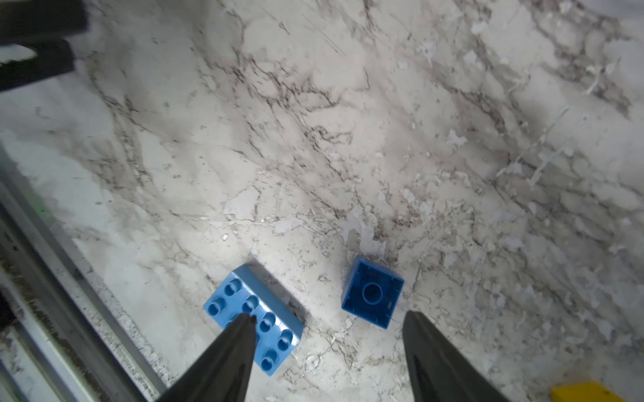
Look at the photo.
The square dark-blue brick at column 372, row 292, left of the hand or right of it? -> Going by the photo, right.
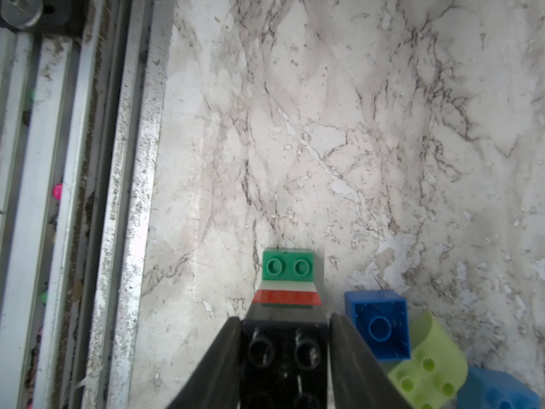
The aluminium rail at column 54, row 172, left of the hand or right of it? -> Going by the photo, left.
